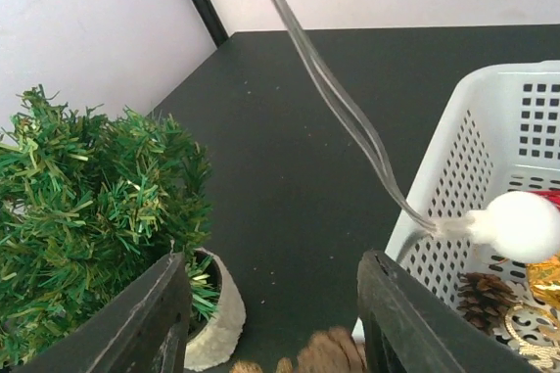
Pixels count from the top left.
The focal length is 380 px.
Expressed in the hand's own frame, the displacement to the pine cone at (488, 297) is 16.2 centimeters to the right, 15.7 centimeters down and 13.4 centimeters forward.
